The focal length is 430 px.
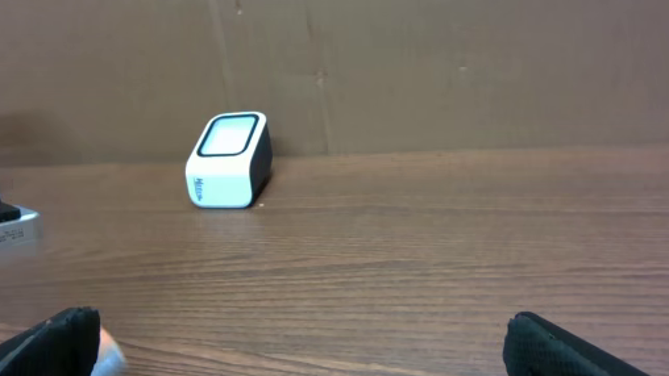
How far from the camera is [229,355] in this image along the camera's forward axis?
1.075 ft

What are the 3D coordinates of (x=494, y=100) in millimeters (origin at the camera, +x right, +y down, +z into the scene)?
(209, -115, 573)

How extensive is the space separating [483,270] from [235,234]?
0.862 feet

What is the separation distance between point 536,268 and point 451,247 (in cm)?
7.4

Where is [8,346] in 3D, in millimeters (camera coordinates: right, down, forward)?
(-55, 27, 69)

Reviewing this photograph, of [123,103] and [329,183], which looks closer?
[329,183]

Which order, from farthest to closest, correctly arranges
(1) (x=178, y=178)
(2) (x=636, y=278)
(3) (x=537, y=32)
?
(1) (x=178, y=178) > (3) (x=537, y=32) > (2) (x=636, y=278)

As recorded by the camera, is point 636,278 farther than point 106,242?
No

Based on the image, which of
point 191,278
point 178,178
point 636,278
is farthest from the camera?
point 178,178

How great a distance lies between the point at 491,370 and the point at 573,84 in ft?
1.318

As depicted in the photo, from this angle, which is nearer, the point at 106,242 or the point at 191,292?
the point at 191,292

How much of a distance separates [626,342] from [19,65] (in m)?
0.896

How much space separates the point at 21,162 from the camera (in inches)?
31.31

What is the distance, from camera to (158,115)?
26.93 inches

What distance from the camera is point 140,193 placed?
2.009 feet

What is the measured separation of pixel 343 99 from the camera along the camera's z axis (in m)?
0.611

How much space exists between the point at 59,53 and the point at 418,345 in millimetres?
707

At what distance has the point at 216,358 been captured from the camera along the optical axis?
12.84 inches

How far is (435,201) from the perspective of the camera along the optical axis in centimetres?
49.4

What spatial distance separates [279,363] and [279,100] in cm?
41.0

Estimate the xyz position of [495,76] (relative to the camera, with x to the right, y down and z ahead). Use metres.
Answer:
(0.206, -0.143, 0.558)

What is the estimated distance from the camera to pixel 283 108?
24.99 inches

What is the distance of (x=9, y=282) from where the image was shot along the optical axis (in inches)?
17.55
